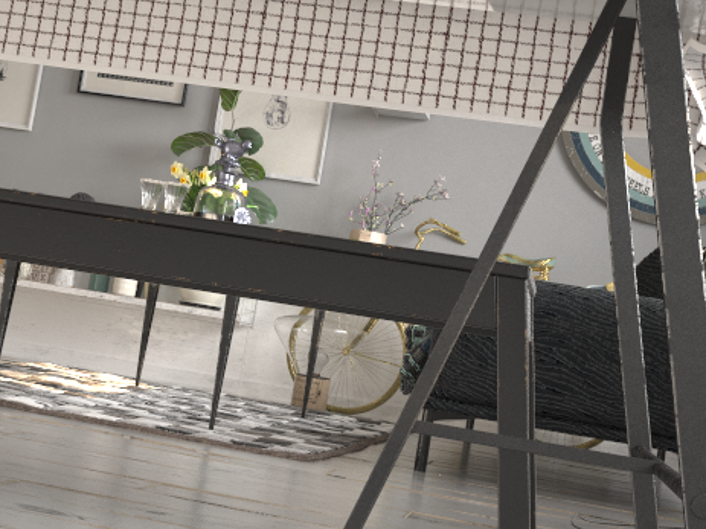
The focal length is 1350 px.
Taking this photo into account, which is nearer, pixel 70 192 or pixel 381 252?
pixel 381 252

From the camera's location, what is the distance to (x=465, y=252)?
656 centimetres

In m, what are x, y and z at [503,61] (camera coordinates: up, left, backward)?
(0.25, -0.18, -1.65)

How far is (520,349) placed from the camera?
179cm

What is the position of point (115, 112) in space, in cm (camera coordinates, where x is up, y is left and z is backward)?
(79, 123, -690)

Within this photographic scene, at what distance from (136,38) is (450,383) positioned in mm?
2260

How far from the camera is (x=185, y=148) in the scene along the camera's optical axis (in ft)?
21.7

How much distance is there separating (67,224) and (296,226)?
479 cm

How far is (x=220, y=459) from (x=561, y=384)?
3.41 feet

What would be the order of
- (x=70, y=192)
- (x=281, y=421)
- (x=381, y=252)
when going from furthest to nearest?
(x=70, y=192)
(x=281, y=421)
(x=381, y=252)

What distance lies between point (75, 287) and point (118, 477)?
174 inches

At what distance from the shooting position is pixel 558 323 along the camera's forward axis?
3.75 m

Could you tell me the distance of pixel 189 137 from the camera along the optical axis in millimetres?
6602

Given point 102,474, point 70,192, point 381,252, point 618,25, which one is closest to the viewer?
point 618,25

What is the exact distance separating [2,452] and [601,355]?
175 cm

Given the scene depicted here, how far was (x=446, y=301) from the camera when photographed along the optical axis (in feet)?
5.98

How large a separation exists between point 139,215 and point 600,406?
2.13 metres

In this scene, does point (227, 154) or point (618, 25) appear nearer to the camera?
point (618, 25)

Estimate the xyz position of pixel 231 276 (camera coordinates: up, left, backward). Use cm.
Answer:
(-2, 17, -187)

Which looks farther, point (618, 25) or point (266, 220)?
point (266, 220)

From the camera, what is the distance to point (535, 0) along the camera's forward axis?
157cm

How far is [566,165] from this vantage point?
653 cm

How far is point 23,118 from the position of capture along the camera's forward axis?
6951 millimetres
